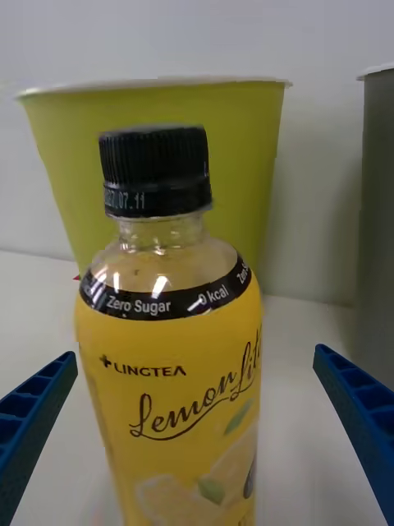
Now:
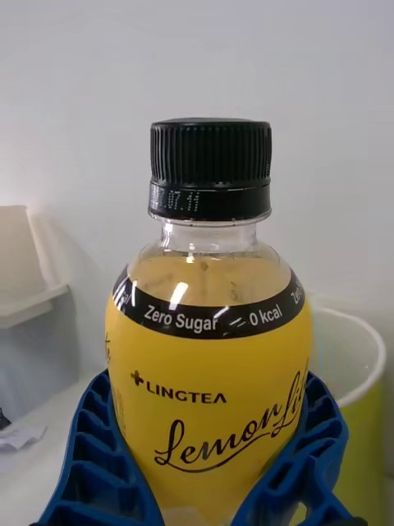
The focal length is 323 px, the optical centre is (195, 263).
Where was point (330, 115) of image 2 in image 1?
out of view
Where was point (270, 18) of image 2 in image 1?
out of view
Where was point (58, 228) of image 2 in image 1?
out of view
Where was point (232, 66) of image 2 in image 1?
out of view
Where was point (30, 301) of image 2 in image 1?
out of view
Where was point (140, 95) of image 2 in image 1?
out of view
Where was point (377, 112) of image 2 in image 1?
out of view
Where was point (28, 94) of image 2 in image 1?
out of view
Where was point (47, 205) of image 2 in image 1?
out of view
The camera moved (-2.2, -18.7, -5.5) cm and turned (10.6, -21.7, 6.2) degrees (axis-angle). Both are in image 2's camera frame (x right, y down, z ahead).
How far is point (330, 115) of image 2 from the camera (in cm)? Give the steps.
Same point in image 1: out of view, so can't triangulate
Estimated depth ≈ 30.4 cm
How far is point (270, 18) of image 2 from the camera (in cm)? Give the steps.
Same point in image 1: out of view, so can't triangulate
Estimated depth ≈ 31.6 cm
